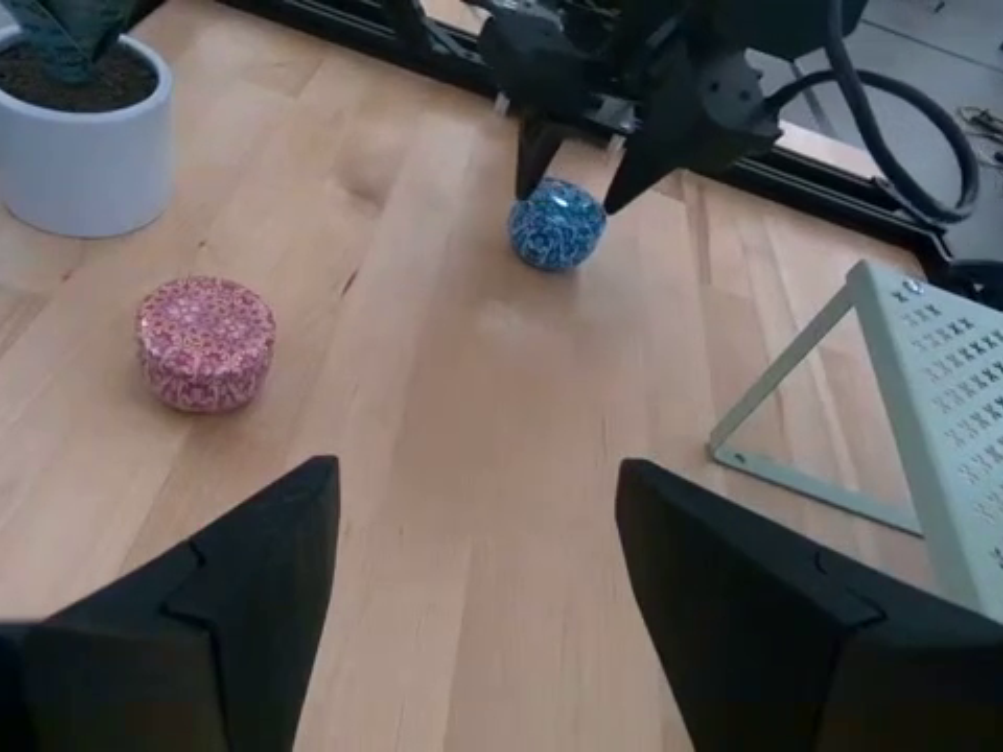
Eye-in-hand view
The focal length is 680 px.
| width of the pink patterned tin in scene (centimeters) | 5.6 |
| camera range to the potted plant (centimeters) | 34.1 |
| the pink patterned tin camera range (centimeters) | 30.8 |
